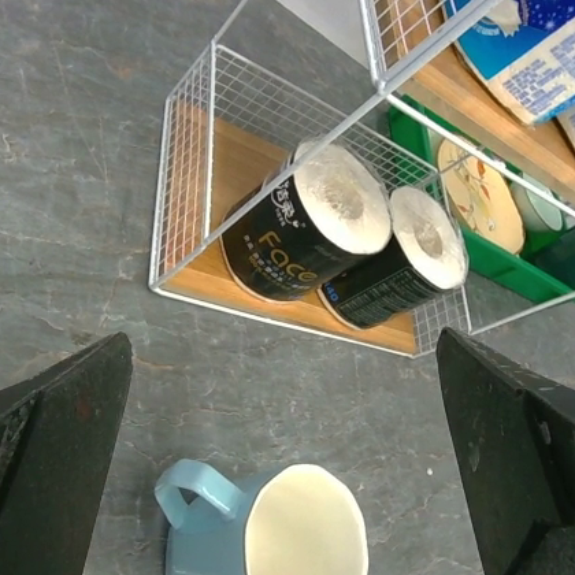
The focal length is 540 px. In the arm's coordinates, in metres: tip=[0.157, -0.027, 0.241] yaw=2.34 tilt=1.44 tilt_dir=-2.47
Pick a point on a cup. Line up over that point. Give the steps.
Cup: pixel (277, 537)
Going straight down, the gripper lands at: (36, 472)
Offset right in the picture ~ 0.134 m
Offset up in the picture ~ -0.031 m
Picture right, in the arm's axes = (cos(yaw), sin(yaw)) = (cos(2.34), sin(2.34)) = (-0.696, 0.718)
Picture up, in the arm's axes = (-sin(yaw), cos(yaw)) = (-0.718, -0.696)
Move = offset right * picture right + offset up * picture up = 0.134 * (-0.696, 0.718) + (-0.031) * (-0.718, -0.696) = (-0.071, 0.118) m
New position = tip + move = (0.157, -0.027) + (-0.071, 0.118) = (0.086, 0.091) m
Distance to move = sqrt((-0.071)**2 + 0.118**2) = 0.138 m
Lined up before the move (within 0.02 m)? 0.138 >= 0.02, so no
